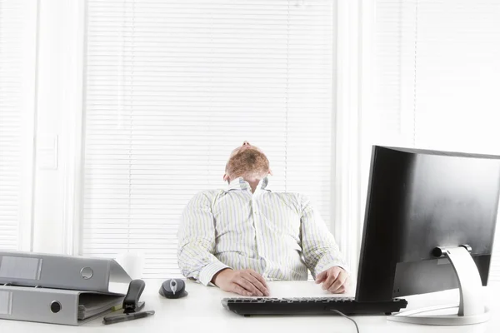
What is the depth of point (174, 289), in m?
1.31
